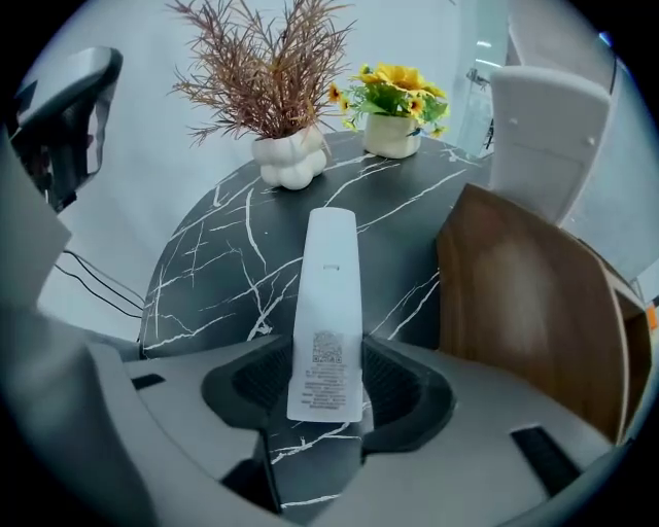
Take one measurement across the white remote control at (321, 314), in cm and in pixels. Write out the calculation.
Physical size ≈ 4.4 cm
Opposite edges: (296, 314), (361, 314)
Apparent size = 361 - 296 = 65 px
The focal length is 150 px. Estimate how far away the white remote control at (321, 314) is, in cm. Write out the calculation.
Depth = focal length × physical size / apparent size = 150 × 4.4 / 65 = 10.2 cm
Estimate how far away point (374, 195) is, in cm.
20.5
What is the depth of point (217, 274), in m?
0.168
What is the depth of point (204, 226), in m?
0.220
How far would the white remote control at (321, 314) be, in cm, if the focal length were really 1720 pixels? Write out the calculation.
Depth = focal length × physical size / apparent size = 1720 × 4.4 / 65 = 116.4 cm
